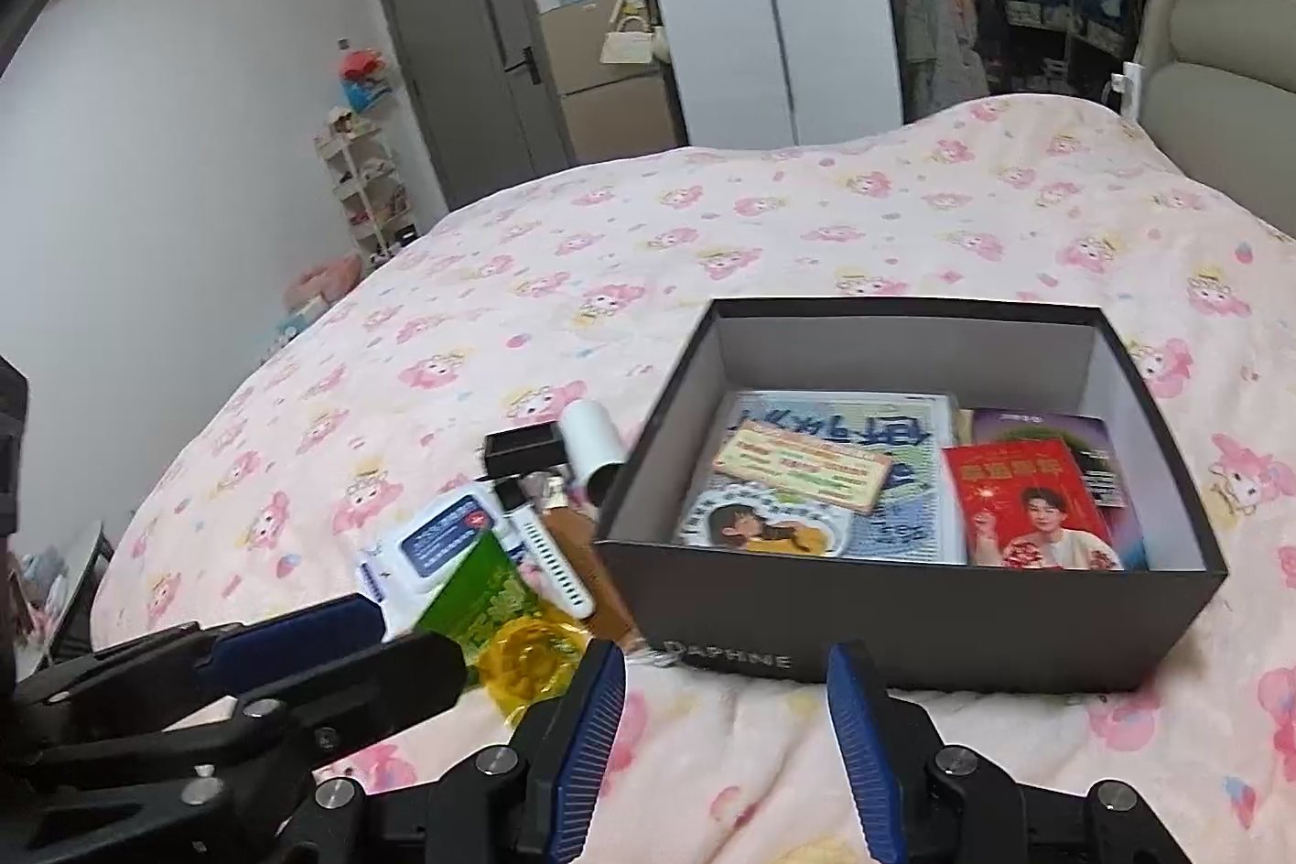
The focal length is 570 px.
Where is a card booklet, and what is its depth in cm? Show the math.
Pixel: (824, 476)
Endpoints: (722, 445), (883, 486)
Size in the image = sqrt((883 - 722)^2 + (486 - 445)^2) = 166 px
Actual size: about 10.7 cm
Depth = focal length * actual size / size in the image = 570 * 10.7 / 166 = 36.7 cm
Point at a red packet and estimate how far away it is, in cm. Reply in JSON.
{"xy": [1034, 511], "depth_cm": 29.0}
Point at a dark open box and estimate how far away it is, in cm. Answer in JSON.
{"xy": [915, 622], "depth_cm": 23.3}
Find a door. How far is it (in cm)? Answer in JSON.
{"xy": [477, 64], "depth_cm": 185.0}
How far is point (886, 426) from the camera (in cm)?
36.7
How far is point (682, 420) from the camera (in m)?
0.346
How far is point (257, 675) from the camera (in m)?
0.104
